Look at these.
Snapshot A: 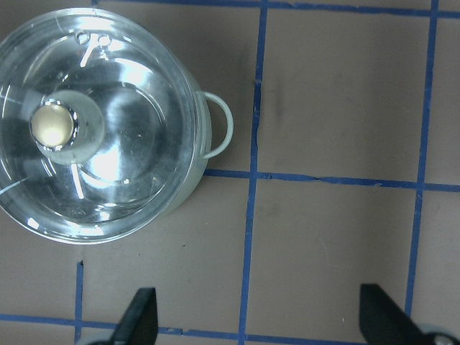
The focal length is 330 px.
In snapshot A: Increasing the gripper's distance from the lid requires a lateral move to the right.
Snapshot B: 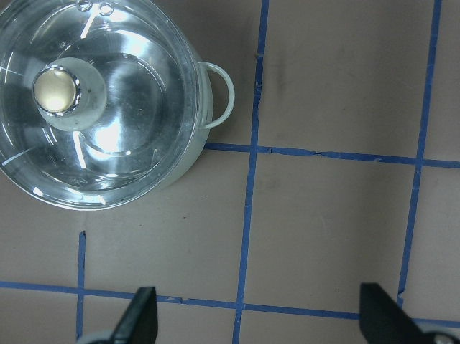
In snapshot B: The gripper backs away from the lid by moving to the right.
